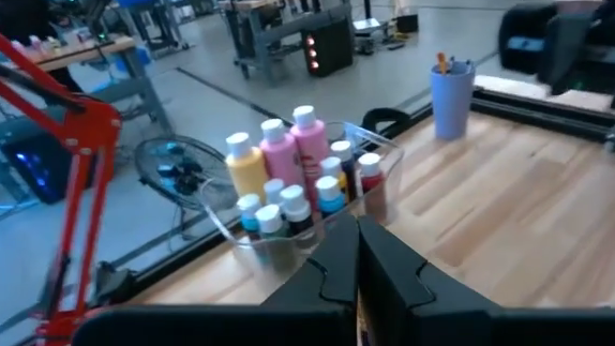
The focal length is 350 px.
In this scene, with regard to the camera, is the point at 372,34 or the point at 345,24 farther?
the point at 372,34

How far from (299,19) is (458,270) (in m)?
3.466

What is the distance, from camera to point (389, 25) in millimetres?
4342

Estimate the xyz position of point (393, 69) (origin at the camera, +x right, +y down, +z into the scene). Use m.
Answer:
(0.853, -1.024, 3.378)

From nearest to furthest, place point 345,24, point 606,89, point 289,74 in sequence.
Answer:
point 606,89 → point 345,24 → point 289,74

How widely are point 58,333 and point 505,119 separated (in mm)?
775

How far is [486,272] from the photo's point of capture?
15.96 inches

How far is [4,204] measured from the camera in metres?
2.558

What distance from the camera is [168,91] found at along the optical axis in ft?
13.365

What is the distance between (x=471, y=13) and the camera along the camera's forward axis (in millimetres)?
4447

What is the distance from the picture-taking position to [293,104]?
3099mm

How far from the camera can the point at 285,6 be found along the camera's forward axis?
372.5cm

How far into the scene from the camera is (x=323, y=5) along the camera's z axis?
159.41 inches

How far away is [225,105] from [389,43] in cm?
209.5

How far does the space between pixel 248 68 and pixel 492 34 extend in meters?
2.760

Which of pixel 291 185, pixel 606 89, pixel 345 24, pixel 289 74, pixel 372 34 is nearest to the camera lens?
pixel 606 89

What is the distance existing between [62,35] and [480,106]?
9.729ft

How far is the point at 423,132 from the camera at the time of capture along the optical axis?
69.8 cm

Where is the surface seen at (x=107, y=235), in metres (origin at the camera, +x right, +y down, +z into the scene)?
(-1.138, 0.354, 2.016)

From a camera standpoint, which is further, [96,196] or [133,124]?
[133,124]

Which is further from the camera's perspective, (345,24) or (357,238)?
(345,24)

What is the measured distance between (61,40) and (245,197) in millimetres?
2871

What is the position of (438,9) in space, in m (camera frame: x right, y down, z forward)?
(1.915, -2.389, 4.938)
